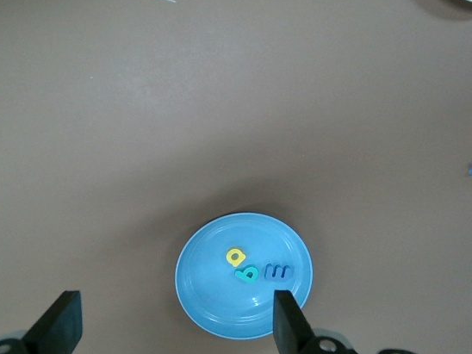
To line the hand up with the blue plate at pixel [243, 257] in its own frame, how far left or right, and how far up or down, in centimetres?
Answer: You'd move 7.4cm to the right and 8.8cm down.
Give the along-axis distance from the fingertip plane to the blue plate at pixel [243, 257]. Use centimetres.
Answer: 31.3cm ahead.
